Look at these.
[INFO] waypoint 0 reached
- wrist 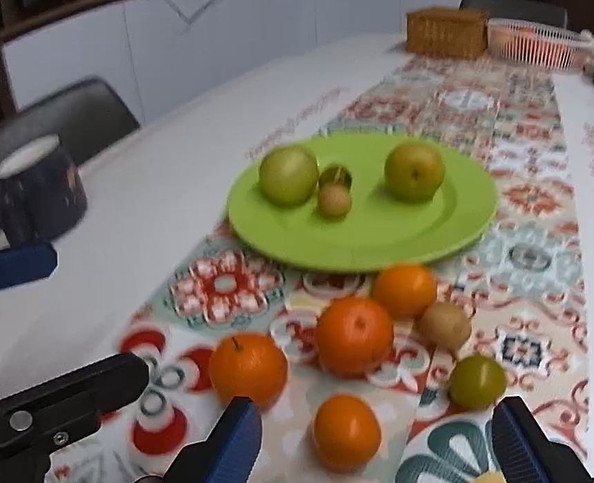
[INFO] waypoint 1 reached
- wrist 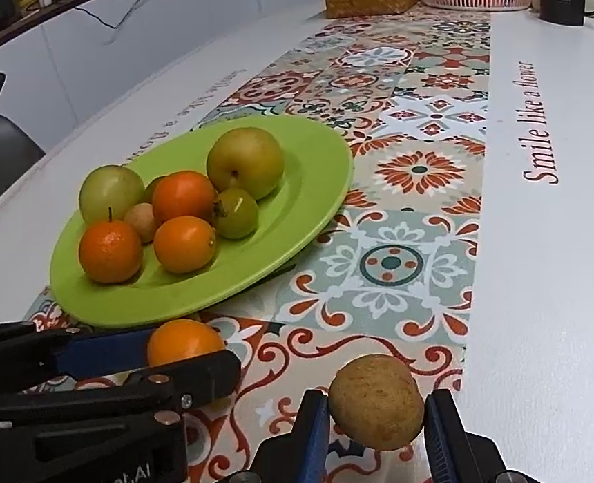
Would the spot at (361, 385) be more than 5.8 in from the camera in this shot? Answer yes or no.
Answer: No
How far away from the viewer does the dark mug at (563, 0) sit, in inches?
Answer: 21.2
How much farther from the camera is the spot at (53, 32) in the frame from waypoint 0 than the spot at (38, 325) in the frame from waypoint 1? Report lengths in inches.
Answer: 23.6
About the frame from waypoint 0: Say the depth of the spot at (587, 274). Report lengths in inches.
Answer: 10.0
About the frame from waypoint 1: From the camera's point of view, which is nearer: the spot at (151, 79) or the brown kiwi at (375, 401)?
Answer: brown kiwi at (375, 401)
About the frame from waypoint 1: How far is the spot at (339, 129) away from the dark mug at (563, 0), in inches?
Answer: 21.7
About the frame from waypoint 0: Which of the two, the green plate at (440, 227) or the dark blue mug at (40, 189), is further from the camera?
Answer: dark blue mug
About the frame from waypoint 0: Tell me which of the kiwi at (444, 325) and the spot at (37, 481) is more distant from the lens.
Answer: kiwi at (444, 325)
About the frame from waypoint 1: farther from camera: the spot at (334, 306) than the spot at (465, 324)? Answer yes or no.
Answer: Yes
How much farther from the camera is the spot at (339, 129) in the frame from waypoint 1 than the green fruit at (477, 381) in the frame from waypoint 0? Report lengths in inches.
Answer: 6.6
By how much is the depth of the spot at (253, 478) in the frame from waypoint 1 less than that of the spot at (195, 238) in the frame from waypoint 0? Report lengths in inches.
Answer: 10.7
